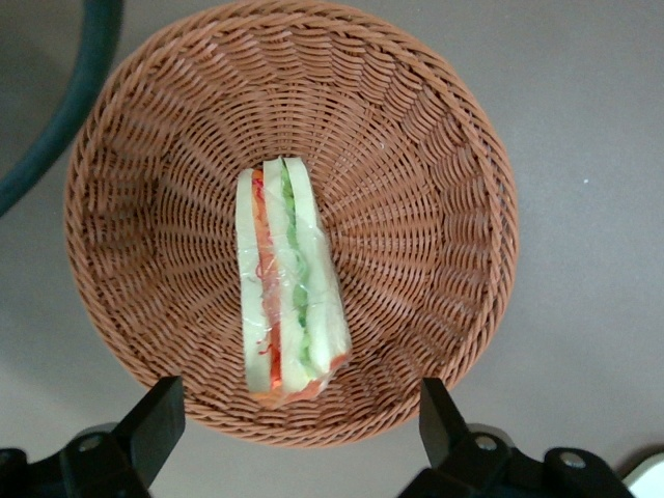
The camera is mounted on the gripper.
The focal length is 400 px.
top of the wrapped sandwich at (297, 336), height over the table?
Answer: 5.1 in
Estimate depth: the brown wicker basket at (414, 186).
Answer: 11.0 in
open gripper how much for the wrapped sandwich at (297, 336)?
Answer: 2.2 in
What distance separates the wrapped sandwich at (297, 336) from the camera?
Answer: 8.0 in
